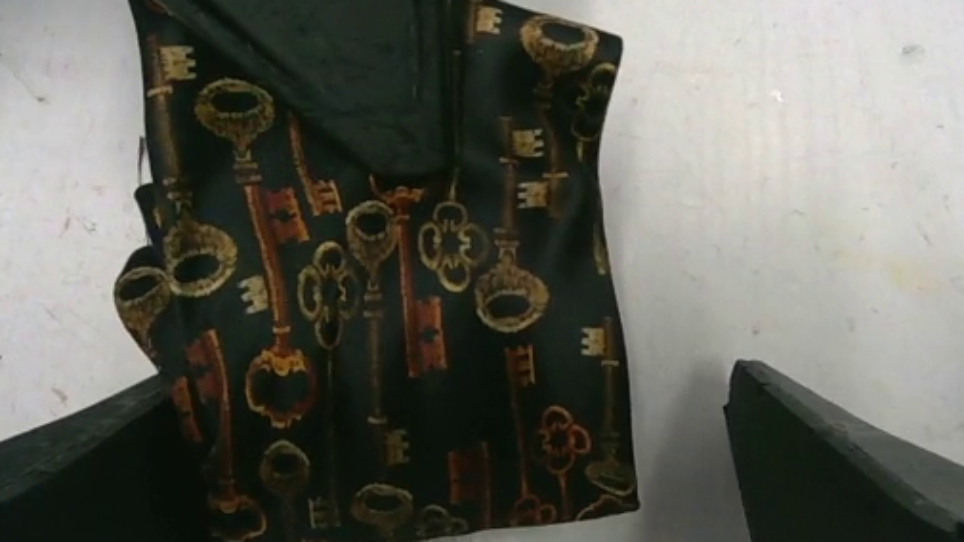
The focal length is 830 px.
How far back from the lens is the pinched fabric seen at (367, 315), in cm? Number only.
11
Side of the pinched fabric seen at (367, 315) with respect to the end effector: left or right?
left
